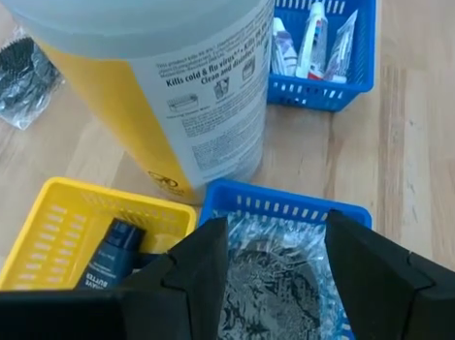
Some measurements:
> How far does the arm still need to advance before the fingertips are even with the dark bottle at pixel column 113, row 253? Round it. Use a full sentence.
The gripper's remaining advance to be level with the dark bottle at pixel column 113, row 253 is 0.10 m.
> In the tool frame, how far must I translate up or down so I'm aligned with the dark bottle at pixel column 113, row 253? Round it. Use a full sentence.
The up/down offset of the dark bottle at pixel column 113, row 253 from the tool axis, in gripper coordinates, is 0.08 m down.
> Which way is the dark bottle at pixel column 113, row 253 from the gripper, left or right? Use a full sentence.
To grasp the dark bottle at pixel column 113, row 253, the jaws have to slide left.
